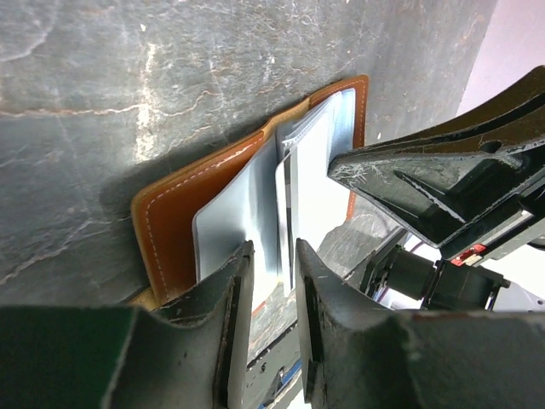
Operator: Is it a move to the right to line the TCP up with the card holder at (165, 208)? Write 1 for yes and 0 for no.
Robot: 0
